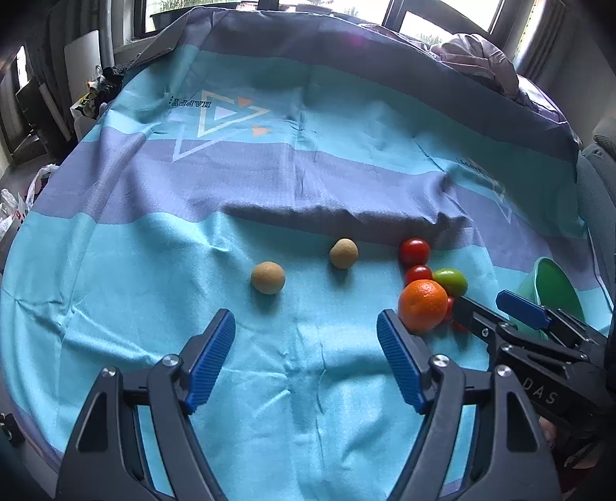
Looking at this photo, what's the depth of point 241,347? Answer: 160 millimeters
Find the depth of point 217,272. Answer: 166 millimeters
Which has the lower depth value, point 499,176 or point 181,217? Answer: point 181,217
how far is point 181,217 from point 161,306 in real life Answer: 85 millimeters
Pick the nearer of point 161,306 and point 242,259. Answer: point 161,306
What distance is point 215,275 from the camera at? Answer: 163 millimeters
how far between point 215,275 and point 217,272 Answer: 4 millimeters
